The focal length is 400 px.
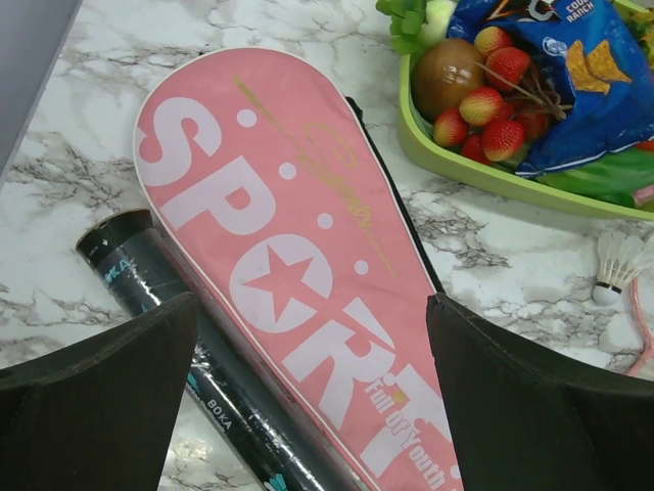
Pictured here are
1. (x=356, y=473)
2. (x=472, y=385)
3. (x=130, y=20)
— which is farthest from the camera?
(x=130, y=20)

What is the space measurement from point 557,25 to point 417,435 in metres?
0.429

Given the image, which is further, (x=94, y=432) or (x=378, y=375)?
(x=378, y=375)

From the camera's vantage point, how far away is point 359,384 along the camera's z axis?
0.400m

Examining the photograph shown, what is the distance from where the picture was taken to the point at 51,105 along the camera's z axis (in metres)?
0.415

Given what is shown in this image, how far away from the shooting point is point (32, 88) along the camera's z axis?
1.374ft

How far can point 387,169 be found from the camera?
0.452 m

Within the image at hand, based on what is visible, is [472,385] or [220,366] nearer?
[472,385]

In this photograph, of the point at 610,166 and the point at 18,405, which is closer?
the point at 18,405

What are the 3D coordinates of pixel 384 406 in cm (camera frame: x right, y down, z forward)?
(5.5, 15.6, 40.0)

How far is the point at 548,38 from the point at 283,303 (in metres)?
0.351

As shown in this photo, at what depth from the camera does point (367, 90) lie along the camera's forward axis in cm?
48.5

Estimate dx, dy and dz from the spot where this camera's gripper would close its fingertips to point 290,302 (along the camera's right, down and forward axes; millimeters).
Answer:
(-32, 33, 250)

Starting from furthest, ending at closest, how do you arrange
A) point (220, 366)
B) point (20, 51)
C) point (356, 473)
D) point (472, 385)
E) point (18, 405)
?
point (20, 51)
point (356, 473)
point (220, 366)
point (472, 385)
point (18, 405)

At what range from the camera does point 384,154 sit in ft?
1.553

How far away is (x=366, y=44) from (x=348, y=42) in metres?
0.022

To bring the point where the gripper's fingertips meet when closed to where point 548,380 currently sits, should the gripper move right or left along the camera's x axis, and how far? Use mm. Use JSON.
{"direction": "right", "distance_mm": 45}

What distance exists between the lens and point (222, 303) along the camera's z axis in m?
0.388

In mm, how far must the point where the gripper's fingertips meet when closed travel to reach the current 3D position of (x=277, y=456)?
239

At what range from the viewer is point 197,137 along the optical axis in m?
0.415

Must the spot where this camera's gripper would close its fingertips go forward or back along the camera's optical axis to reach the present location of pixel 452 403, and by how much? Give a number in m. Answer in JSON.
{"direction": "back", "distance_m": 0.029}

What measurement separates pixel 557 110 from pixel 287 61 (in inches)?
11.13

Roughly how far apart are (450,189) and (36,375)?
463mm

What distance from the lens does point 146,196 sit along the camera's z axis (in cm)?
39.2

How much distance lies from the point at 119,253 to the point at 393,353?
27.6cm

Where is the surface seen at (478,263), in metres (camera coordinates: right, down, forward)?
(0.174, 0.015, 0.468)

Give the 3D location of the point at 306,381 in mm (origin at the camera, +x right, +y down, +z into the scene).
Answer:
(-23, 127, 390)
